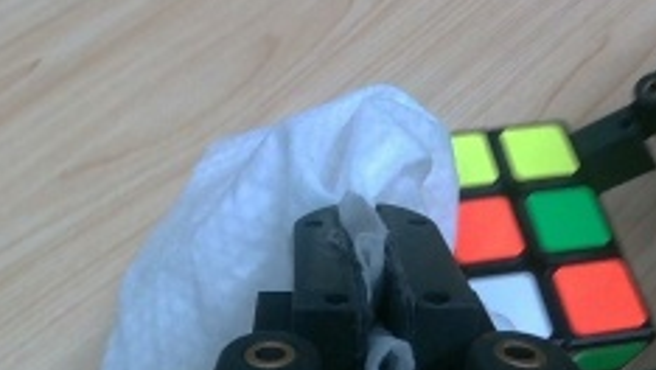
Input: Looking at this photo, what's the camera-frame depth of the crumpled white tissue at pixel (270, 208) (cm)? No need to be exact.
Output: Roughly 12cm
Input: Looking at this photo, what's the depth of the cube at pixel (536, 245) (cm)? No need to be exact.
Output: Roughly 11cm
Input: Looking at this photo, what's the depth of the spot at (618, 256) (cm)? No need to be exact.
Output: Roughly 12cm
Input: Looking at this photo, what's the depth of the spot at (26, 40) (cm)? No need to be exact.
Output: Roughly 25cm
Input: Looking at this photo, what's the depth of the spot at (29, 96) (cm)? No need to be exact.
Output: Roughly 23cm
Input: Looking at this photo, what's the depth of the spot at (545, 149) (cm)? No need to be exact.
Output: Roughly 13cm
